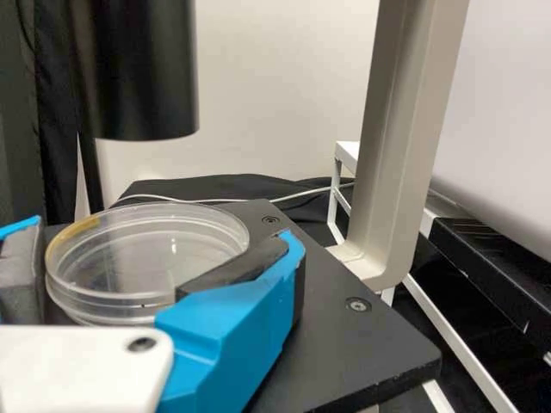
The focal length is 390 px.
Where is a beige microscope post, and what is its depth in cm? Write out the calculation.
Pixel: (388, 145)
Endpoints: (362, 134), (437, 149)
Apparent size = √((437 − 362)² + (149 − 134)²) = 76 px
Physical size ≈ 4.1 cm
Depth = focal length × physical size / apparent size = 390 × 4.1 / 76 = 21.0 cm
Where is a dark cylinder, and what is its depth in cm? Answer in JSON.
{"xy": [139, 69], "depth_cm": 12.7}
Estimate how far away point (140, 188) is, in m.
0.755
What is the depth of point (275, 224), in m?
0.252
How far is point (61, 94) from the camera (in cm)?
74.9
